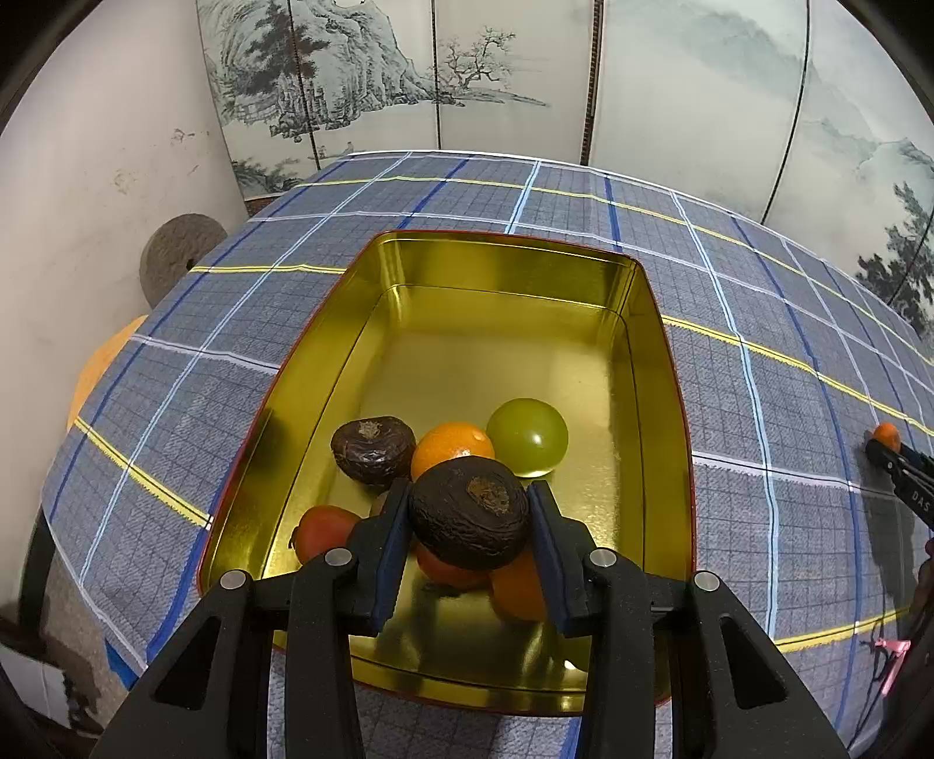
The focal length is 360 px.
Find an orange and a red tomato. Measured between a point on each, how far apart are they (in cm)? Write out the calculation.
Orange: pixel (452, 438), depth ≈ 14.1 cm
Red tomato: pixel (322, 528), depth ≈ 12.5 cm
Difference in the image plane ≈ 6.2 cm
Depth difference = 14.1 - 12.5 = 1.6 cm
Straight-line distance = sqrt(difference in the image plane^2 + depth difference^2) = sqrt(6.2^2 + 1.6^2) = 6.4 cm
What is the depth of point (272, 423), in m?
0.143
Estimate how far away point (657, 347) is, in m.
0.165
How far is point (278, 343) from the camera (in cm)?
22.9
